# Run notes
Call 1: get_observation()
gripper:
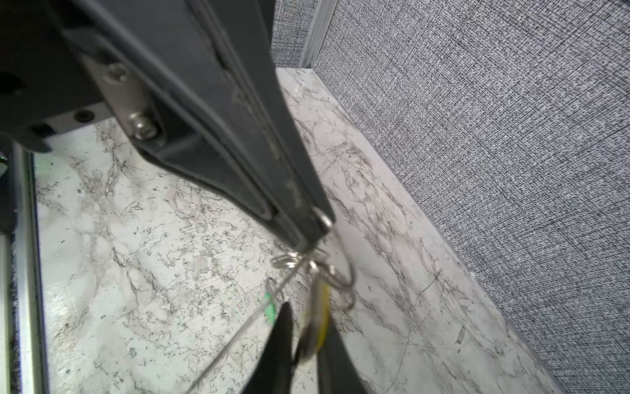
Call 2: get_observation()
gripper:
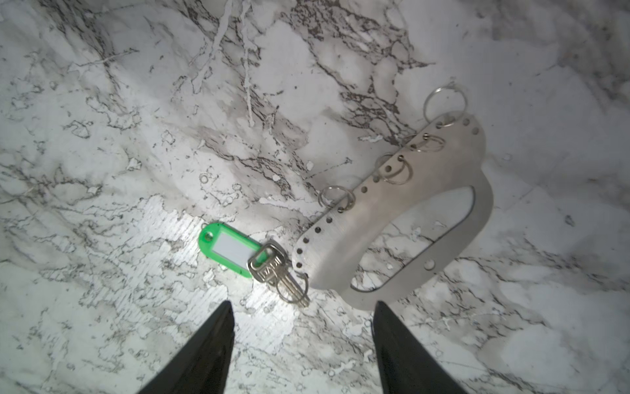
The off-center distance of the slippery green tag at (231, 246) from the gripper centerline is 1.9 inches left.
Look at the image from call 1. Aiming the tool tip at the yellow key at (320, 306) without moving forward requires 0.3 inches right and 0.5 inches up.
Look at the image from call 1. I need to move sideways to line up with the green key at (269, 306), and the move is 2.1 inches left.
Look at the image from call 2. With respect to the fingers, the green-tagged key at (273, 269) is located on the left.
